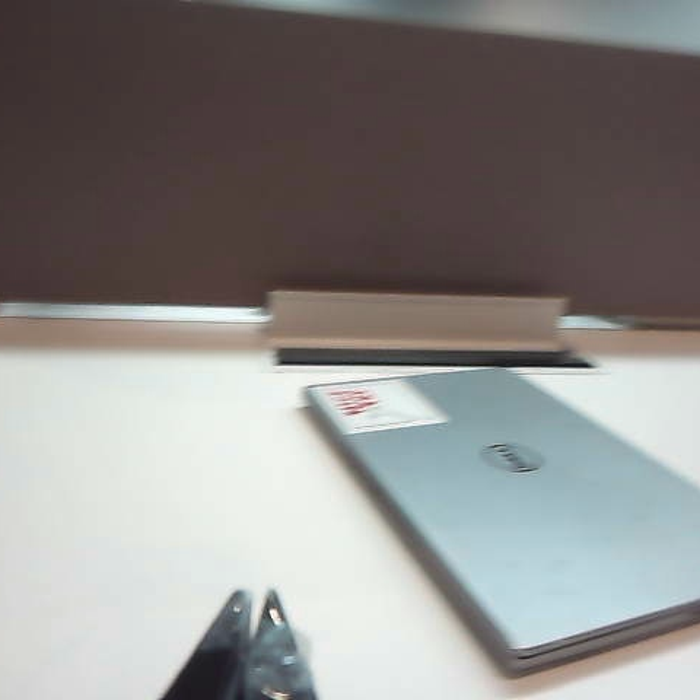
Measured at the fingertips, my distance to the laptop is 36.6 cm.
